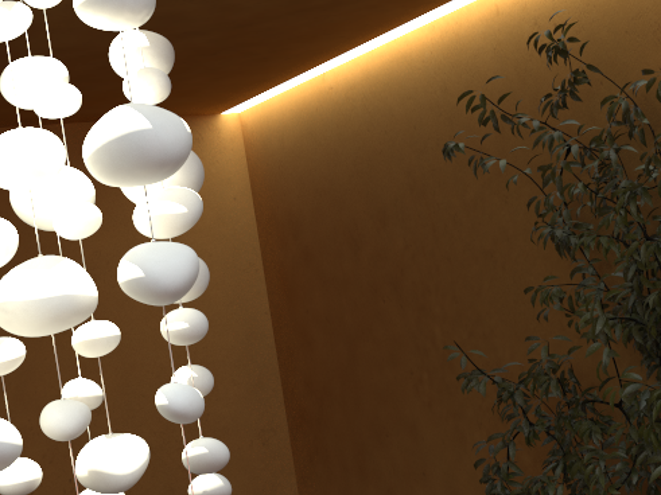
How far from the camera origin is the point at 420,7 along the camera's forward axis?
17.3ft

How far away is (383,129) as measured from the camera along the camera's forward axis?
6051 millimetres

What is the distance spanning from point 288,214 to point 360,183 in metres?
0.84

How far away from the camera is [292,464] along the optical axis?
7354 mm

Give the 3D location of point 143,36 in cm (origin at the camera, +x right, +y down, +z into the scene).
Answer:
(-32, -36, 208)

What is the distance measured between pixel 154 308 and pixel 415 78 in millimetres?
2248

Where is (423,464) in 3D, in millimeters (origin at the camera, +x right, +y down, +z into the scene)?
(478, 1117, 6087)

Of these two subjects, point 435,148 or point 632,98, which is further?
point 435,148

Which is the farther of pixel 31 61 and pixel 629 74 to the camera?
pixel 629 74

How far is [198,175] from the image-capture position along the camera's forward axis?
2099mm

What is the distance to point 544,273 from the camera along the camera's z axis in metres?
5.09

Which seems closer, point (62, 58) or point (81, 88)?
point (62, 58)

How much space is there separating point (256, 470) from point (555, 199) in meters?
3.07

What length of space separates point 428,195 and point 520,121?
1.19 m

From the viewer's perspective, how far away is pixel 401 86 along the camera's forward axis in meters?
5.86

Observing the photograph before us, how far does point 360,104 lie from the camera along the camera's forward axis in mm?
6212

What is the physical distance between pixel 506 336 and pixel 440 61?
4.31 feet

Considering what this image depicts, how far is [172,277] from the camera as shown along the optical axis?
5.49ft

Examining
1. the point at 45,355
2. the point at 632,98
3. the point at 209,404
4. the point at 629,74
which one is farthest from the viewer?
the point at 209,404

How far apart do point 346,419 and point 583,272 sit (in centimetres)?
244

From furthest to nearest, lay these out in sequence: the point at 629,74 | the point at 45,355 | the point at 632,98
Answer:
1. the point at 45,355
2. the point at 629,74
3. the point at 632,98

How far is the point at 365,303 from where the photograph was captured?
21.0ft

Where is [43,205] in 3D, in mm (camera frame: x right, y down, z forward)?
(-508, -75, 2136)
